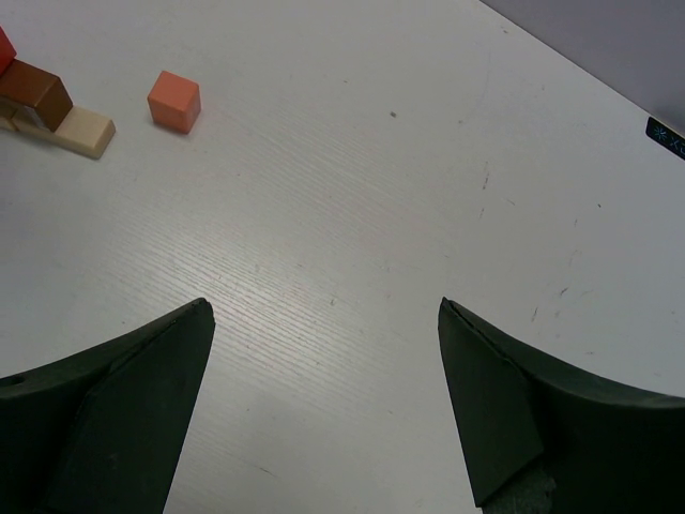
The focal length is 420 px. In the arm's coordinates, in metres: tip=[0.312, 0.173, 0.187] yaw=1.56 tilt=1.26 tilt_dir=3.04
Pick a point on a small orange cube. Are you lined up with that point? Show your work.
Small orange cube: pixel (174, 95)
Going straight down, the gripper lands at: (275, 367)
Offset right in the picture ≈ -0.092 m
Offset up in the picture ≈ 0.196 m
Picture right, in the arm's axes = (cos(yaw), sin(yaw)) = (cos(1.56), sin(1.56)) = (0.011, 1.000)
Picture up, in the arm's axes = (-sin(yaw), cos(yaw)) = (-1.000, 0.011)
Move = offset right * picture right + offset up * picture up = -0.092 * (0.011, 1.000) + 0.196 * (-1.000, 0.011) = (-0.197, -0.090) m
Goal = tip + move = (0.312, 0.173) + (-0.197, -0.090) = (0.115, 0.083) m
Length of the move = sqrt((-0.197)^2 + (-0.090)^2) = 0.217 m
Lined up (within 0.02 m)? 0.217 >= 0.02, so no
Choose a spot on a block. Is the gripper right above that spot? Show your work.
Block: pixel (34, 90)
Going straight down, the gripper lands at: (275, 367)
Offset right in the picture ≈ -0.175 m
Offset up in the picture ≈ 0.168 m
Picture right, in the arm's axes = (cos(yaw), sin(yaw)) = (cos(1.56), sin(1.56)) = (0.011, 1.000)
Picture up, in the arm's axes = (-sin(yaw), cos(yaw)) = (-1.000, 0.011)
Move = offset right * picture right + offset up * picture up = -0.175 * (0.011, 1.000) + 0.168 * (-1.000, 0.011) = (-0.170, -0.173) m
Goal = tip + move = (0.312, 0.173) + (-0.170, -0.173) = (0.142, 0.000) m
Length of the move = sqrt((-0.170)^2 + (-0.173)^2) = 0.243 m
Lined up (within 0.02 m)? 0.243 >= 0.02, so no
